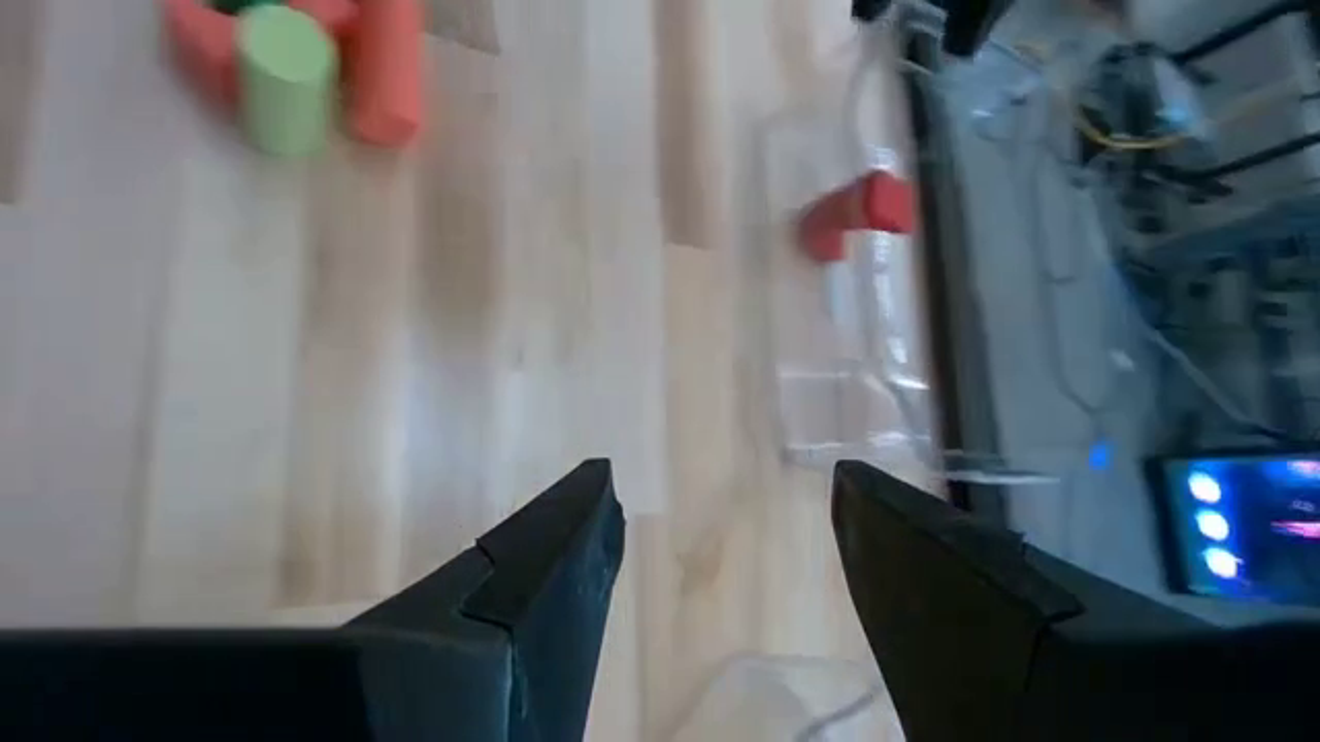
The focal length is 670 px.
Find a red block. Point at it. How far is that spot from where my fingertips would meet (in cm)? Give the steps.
Where the fingertips would meet: at (735, 492), depth: about 10.9 cm
Red block: at (856, 207), depth: about 38.7 cm
Ahead = object depth - fingertip depth = 38.7 - 10.9 = 27.8 cm
Right of the fingertips: about 9.8 cm
Down from the fingertips: about -11.8 cm
Straight-line distance = sqrt(ahead^2 + right^2 + down^2) = sqrt(27.8^2 + 9.8^2 + (-11.8)^2) = 31.8 cm
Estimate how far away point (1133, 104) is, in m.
3.127
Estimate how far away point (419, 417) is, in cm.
29.1
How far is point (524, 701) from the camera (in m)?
0.061
